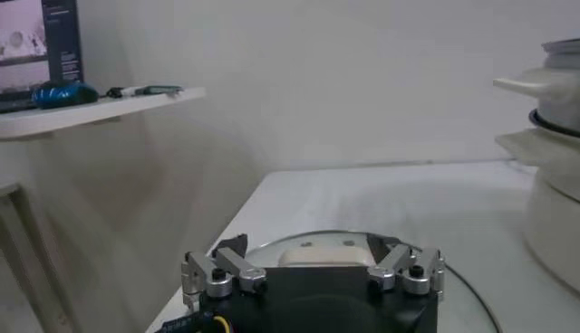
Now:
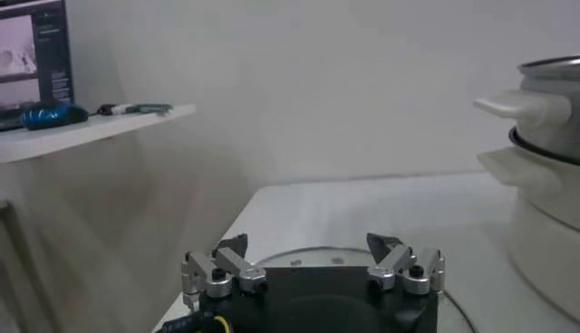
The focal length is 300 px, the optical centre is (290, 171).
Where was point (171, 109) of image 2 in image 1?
[181, 91]
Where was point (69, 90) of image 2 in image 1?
[79, 73]
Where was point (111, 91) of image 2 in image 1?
[121, 77]
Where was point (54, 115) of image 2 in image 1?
[65, 94]
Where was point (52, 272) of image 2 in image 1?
[62, 255]
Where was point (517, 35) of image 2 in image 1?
[538, 18]
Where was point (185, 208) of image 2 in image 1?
[193, 194]
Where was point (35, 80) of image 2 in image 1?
[45, 62]
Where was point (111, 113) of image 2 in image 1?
[121, 95]
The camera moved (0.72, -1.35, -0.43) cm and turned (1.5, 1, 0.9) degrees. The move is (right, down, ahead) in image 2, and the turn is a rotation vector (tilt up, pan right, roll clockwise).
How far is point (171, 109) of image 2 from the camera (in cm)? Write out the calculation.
Same point in image 1: (181, 91)
Lens distortion: small
Corrected for the turn = (181, 91) rotated by (-1.5, -1, -0.9) degrees = (175, 101)
Shift in y = 101 - 109 = -8 px, too small to triangulate
Estimated depth ≈ 51.4 cm
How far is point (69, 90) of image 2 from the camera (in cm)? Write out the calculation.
Same point in image 1: (79, 73)
Lens distortion: small
Corrected for the turn = (79, 73) rotated by (-1.5, -1, -0.9) degrees = (71, 84)
Shift in y = 84 - 90 = -6 px, too small to triangulate
Estimated depth ≈ 62.7 cm
